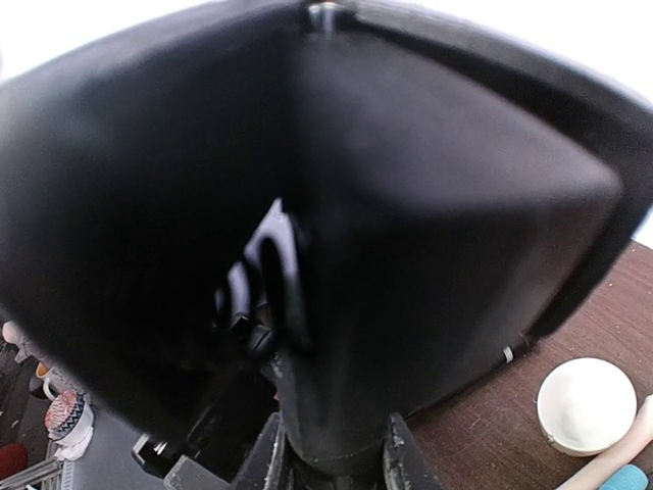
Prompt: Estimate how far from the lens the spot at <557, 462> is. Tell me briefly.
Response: The camera sees the spot at <557, 462> at a depth of 11.0 in.

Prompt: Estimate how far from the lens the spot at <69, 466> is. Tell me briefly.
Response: The camera sees the spot at <69, 466> at a depth of 18.8 in.

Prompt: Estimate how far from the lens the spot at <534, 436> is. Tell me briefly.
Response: The camera sees the spot at <534, 436> at a depth of 12.6 in.

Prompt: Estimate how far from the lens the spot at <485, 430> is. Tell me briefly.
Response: The camera sees the spot at <485, 430> at a depth of 14.0 in.

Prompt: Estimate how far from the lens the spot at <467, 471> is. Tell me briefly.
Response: The camera sees the spot at <467, 471> at a depth of 12.6 in.

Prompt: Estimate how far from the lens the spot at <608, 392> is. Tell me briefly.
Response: The camera sees the spot at <608, 392> at a depth of 11.0 in.

